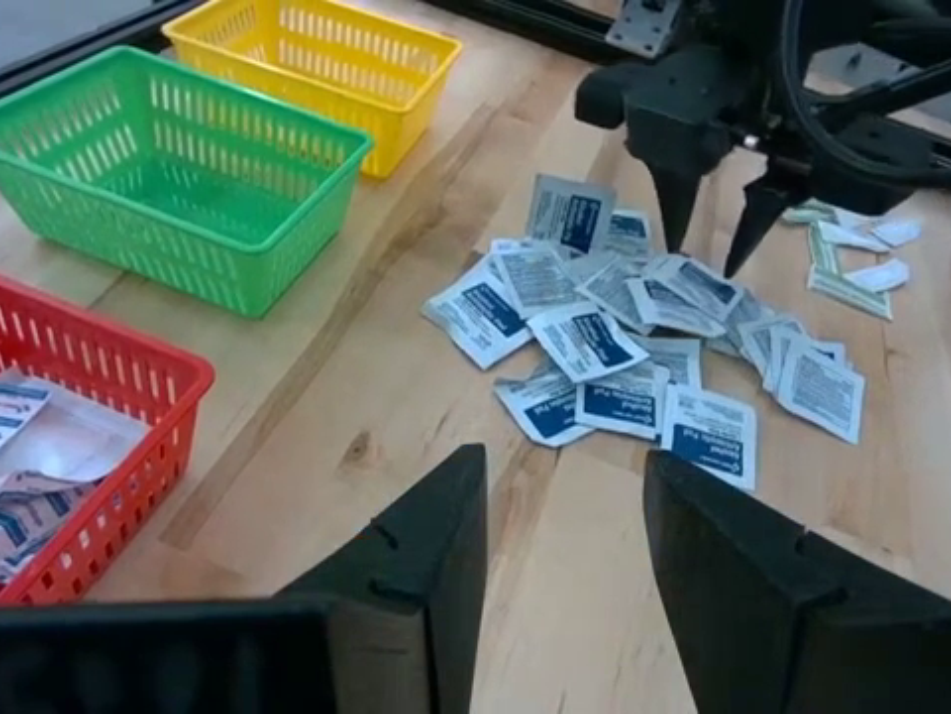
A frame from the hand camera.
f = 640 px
Looking through the camera, the yellow basket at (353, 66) is about 45.8 cm away.
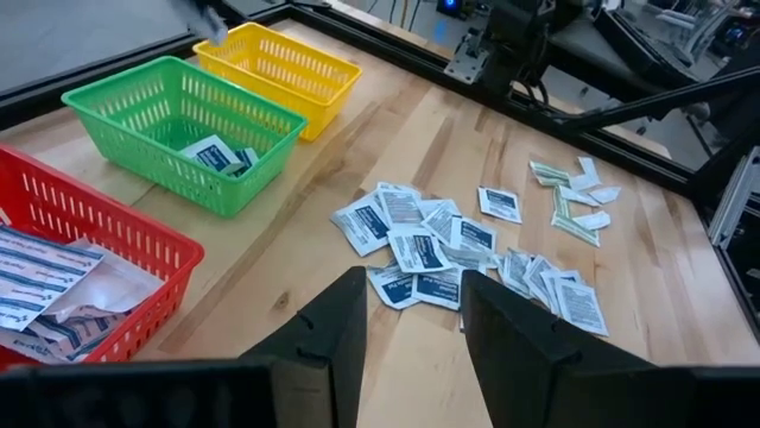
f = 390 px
Looking through the camera, the yellow basket at (280, 69) is about 48.0 cm away.
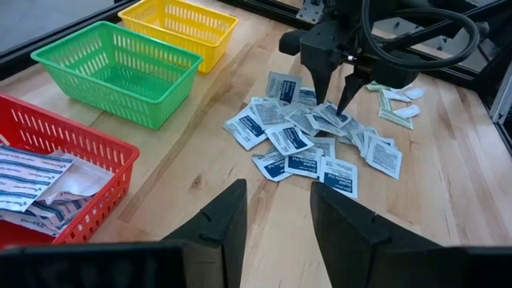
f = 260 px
Looking through the camera, the striped white-and-blue packet at (30, 170) is about 21.8 cm away.
